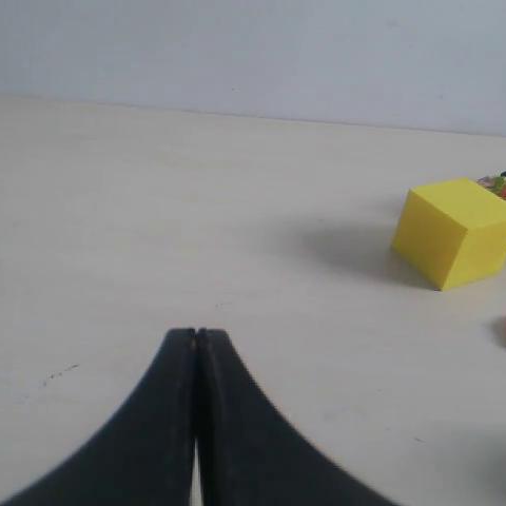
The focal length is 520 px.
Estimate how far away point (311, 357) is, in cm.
34.1
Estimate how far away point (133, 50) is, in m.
0.63
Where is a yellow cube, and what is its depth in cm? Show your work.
Pixel: (456, 231)
Edges: (405, 203), (503, 264)
Apparent size = sqrt((503 - 405)^2 + (264 - 203)^2) = 115 px
Real size: about 9.0 cm
Depth = focal length * real size / apparent size = 520 * 9.0 / 115 = 40.7 cm
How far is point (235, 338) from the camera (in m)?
0.35
